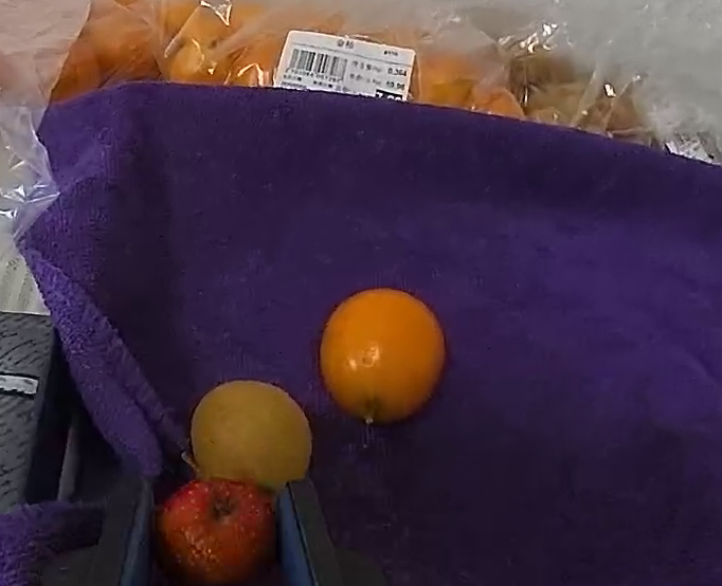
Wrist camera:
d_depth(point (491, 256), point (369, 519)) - 8.3cm
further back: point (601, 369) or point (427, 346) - point (601, 369)
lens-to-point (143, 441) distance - 12.6cm
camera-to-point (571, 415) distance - 17.9cm
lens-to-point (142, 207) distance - 17.6cm
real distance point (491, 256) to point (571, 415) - 6.8cm
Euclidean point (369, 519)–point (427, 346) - 4.3cm
